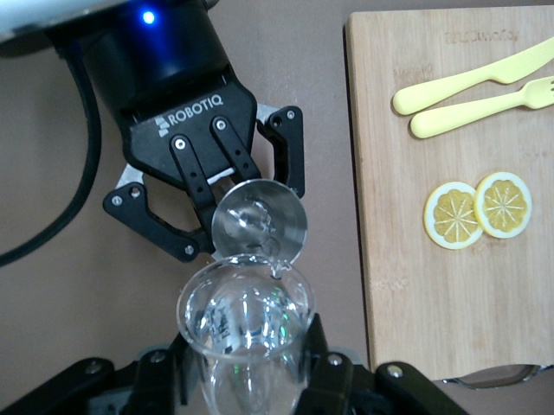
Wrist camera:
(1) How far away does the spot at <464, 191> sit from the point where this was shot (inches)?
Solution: 11.4
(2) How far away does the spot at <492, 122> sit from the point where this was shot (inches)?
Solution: 11.6
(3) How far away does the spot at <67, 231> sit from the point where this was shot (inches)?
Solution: 11.1
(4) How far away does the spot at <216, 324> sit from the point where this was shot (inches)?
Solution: 5.4
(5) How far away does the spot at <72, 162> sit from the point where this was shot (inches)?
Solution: 11.0
